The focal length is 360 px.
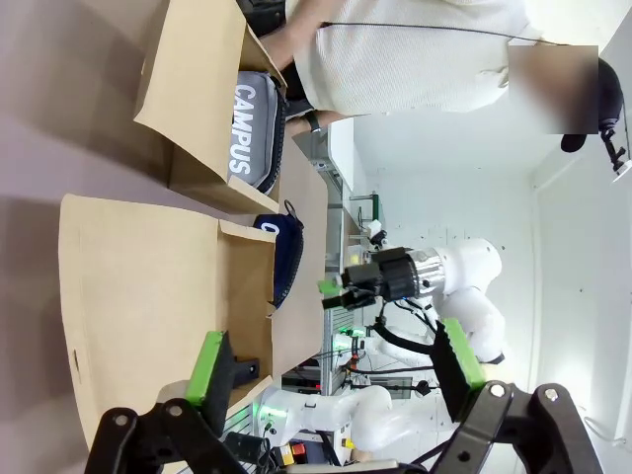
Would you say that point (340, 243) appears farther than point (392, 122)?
No

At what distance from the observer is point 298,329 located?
0.964m

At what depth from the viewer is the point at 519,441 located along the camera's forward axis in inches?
3.41

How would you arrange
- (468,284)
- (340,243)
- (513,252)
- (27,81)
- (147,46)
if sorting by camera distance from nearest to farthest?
1. (27,81)
2. (147,46)
3. (468,284)
4. (340,243)
5. (513,252)

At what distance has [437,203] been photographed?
3502mm

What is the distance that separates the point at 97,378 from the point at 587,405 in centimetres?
308.4

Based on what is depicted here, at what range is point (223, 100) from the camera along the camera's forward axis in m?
0.386

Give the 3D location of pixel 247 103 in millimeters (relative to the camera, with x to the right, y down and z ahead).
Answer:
(-107, -217, 525)

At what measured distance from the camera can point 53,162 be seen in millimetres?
258

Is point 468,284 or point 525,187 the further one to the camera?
point 525,187

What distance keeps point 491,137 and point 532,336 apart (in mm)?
1967

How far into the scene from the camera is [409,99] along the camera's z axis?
0.808 meters

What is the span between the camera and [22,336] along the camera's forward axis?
22.2 centimetres

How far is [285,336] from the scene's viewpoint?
0.862 metres

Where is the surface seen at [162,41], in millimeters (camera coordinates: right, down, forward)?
(-124, -162, 240)

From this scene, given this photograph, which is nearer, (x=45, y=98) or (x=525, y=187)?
(x=45, y=98)

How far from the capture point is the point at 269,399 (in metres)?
1.018

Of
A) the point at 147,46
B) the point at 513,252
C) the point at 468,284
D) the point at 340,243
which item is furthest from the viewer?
the point at 513,252

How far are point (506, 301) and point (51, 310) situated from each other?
3.648 metres

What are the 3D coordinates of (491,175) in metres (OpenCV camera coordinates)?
(1.836, -0.701, 3.401)

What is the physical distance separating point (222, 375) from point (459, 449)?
0.269ft

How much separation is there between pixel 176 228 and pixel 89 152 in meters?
0.123

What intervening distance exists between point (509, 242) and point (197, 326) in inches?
140.87
